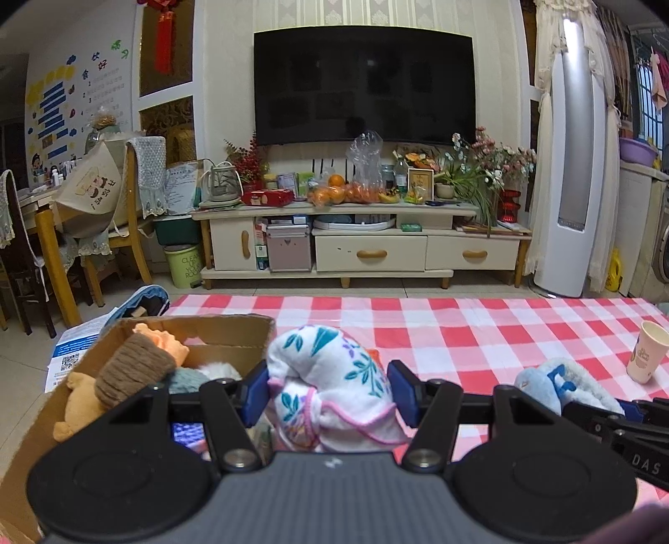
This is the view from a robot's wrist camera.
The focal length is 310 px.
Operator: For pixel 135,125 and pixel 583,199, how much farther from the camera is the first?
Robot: 0.31 m.
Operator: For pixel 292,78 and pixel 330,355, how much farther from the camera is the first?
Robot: 1.17 m.
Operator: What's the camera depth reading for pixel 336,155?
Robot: 1.53 m.
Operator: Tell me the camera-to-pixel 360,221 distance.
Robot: 1.46 m.
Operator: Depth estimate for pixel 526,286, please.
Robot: 1.50 m.
